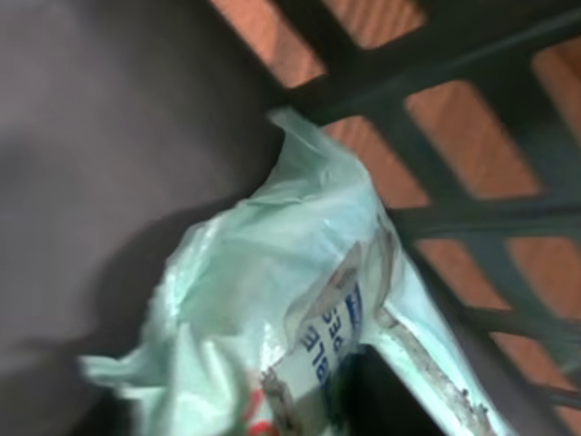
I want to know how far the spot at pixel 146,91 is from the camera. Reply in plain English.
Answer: The camera is 4.1 in from the spot at pixel 146,91.
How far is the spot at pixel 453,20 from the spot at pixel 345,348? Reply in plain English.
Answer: Around 2.4 in.
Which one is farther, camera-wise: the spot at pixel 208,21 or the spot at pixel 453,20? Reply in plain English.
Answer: The spot at pixel 208,21 is deeper.
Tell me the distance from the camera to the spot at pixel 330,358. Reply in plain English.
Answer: Roughly 3.2 in from the viewpoint.
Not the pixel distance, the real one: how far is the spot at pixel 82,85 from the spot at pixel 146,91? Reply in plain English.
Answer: They're about 0.5 in apart.
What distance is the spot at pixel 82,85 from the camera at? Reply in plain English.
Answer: Estimated at 3.8 in.
